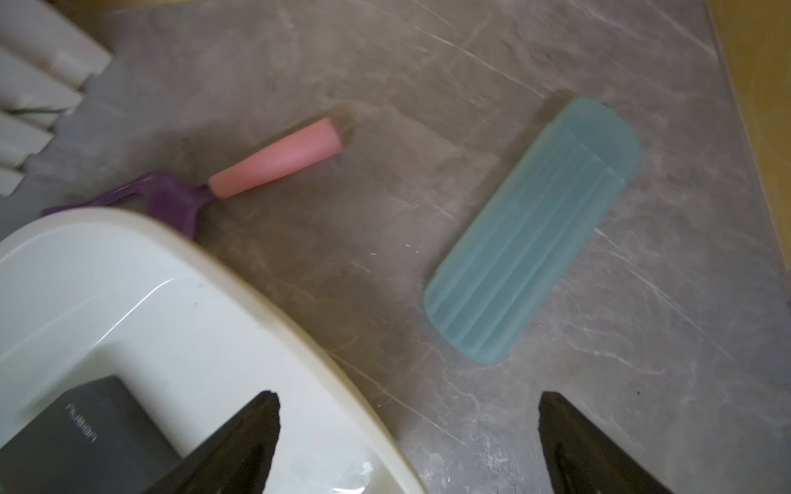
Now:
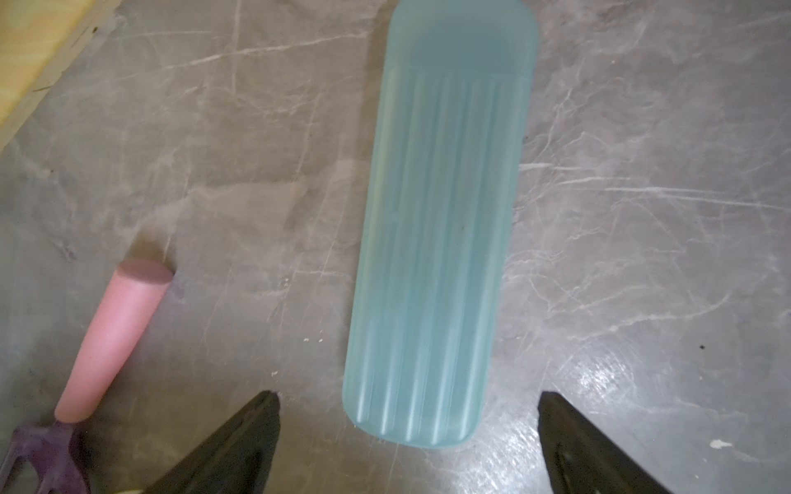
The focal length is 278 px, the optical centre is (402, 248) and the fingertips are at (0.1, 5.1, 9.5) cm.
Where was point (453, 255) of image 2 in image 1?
[532, 252]
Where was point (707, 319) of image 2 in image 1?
[648, 378]
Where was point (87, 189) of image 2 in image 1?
[314, 56]
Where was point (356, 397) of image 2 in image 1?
[434, 298]
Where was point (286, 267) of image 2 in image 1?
[421, 192]
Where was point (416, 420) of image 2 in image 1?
[464, 335]
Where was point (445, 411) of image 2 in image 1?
[483, 341]
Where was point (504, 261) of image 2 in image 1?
[558, 275]
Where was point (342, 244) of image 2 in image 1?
[464, 202]
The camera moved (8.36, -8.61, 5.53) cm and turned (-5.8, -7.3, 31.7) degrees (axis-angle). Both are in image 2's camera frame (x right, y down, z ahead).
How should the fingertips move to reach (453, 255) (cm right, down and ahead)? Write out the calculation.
In image 1: (532, 252)
Lens distortion: small
Corrected for the turn = (532, 252) rotated by (5.8, 7.3, -31.7) degrees = (552, 139)
Disparity in y = 139 - 255 = -116 px
Pixels from centre = 139 - 248 = -109 px
Depth = (focal length * move down - pixels from centre * move ahead) / disparity = (278 * (-8.61) - (-109) * 5.53) / (-116) = (-2393.58 - (-602.77)) / (-116) = -1790.81 / (-116) = 15.4 cm
Right of the camera = (x - centre x) * depth / focal length = (453 - 402) * 15.4 / 278 = 2.8 cm
Down from the camera = (y - centre y) * depth / focal length = (255 - 248) * 15.4 / 278 = 0.4 cm
From the fingertips = (right, down, depth) - fingertips = (2.8, 0.4, 15.4) - (0.1, 5.1, 9.5) = (2.7, -4.7, 5.9) cm
Would closing now pinch that exact spot? no
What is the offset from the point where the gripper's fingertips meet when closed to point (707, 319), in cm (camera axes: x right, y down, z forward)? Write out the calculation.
In image 1: (648, 378)
Lens distortion: small
Corrected for the turn = (648, 378) rotated by (5.8, 7.3, -31.7) degrees = (743, 188)
Disparity in y = 188 - 319 = -131 px
Pixels from centre = 188 - 248 = -60 px
Depth = (focal length * move down - pixels from centre * move ahead) / disparity = (278 * (-8.61) - (-60) * 5.53) / (-131) = (-2393.58 - (-331.8)) / (-131) = -2061.78 / (-131) = 15.7 cm
Right of the camera ≈ 17.3 cm
Down from the camera ≈ 3.8 cm
From the fingertips = (right, down, depth) - fingertips = (17.3, 3.8, 15.7) - (0.1, 5.1, 9.5) = (17.2, -1.3, 6.2) cm
Would closing now pinch that exact spot? no
